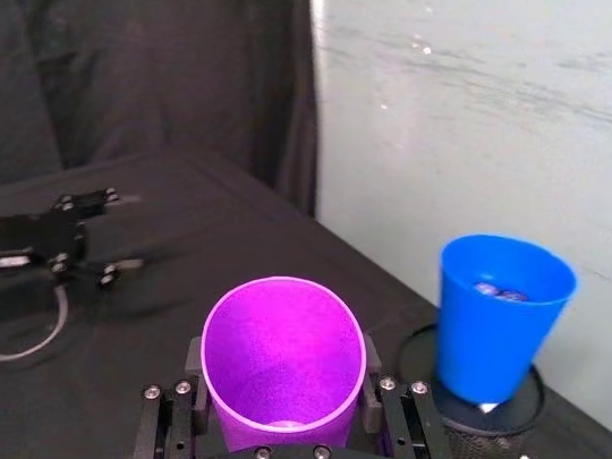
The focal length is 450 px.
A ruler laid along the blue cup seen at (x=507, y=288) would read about 9.2 cm.
